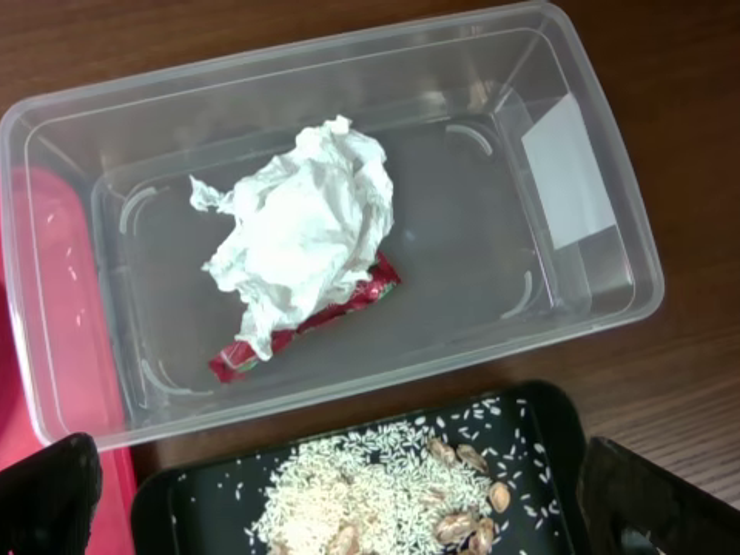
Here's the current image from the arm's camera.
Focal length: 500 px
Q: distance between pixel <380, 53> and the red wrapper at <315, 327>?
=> 0.170 meters
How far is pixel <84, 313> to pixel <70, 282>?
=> 0.024 meters
